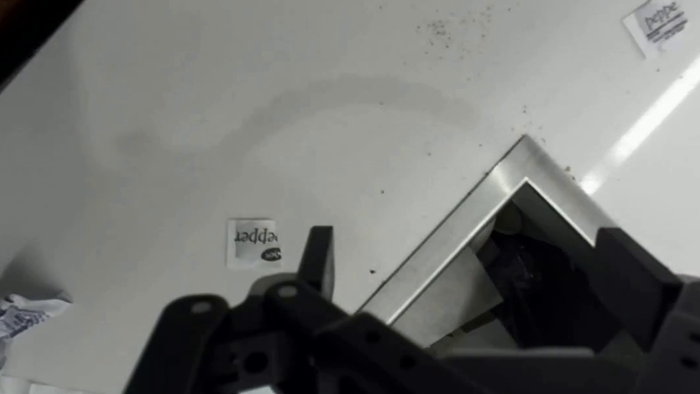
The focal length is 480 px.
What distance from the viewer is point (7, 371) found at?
25.3 centimetres

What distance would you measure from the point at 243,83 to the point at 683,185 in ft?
0.78

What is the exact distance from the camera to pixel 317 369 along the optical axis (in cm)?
9.6

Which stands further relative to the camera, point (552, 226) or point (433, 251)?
point (552, 226)

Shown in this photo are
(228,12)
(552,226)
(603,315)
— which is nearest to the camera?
(228,12)

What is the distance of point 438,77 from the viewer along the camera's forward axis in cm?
24.3

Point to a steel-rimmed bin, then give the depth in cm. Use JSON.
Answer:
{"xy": [453, 245], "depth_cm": 25.1}

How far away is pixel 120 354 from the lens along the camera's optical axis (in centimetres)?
25.5

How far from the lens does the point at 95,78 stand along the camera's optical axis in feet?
0.79

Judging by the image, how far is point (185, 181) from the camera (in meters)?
0.25

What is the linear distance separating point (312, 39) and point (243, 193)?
8.5 cm

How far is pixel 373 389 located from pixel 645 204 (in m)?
0.23

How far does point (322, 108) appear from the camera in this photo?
0.24 meters

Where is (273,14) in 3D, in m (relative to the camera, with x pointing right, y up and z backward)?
(-0.037, 0.090, -0.238)

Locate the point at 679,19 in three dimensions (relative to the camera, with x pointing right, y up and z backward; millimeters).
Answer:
(171, 92, -242)

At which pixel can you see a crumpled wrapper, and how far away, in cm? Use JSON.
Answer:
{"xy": [10, 316], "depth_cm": 23.8}

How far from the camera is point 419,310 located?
1.441ft

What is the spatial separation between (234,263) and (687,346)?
204 millimetres

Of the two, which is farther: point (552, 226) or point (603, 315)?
point (603, 315)
